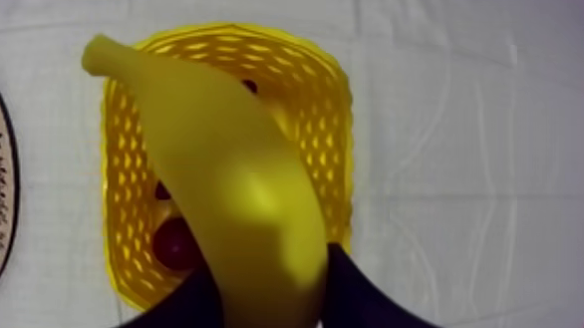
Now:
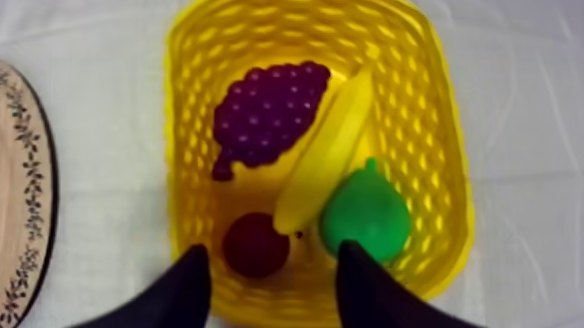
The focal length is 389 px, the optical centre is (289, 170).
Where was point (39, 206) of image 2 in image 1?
[3, 196]
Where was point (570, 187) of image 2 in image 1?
[479, 208]
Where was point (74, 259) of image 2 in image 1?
[34, 240]
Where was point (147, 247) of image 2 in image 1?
[93, 233]
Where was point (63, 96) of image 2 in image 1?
[22, 94]
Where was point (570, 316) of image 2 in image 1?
[460, 320]
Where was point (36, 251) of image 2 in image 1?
[2, 234]
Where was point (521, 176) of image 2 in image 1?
[430, 195]
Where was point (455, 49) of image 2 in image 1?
[388, 69]
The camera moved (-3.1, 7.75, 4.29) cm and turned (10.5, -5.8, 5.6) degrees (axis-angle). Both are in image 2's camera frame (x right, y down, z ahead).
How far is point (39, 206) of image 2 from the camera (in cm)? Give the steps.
Same point in image 1: (3, 196)
Lens distortion: too large to triangulate
Depth: about 27.3 cm
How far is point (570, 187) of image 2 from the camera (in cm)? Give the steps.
Same point in image 1: (479, 208)
Lens distortion: too large to triangulate
Depth: about 34.6 cm
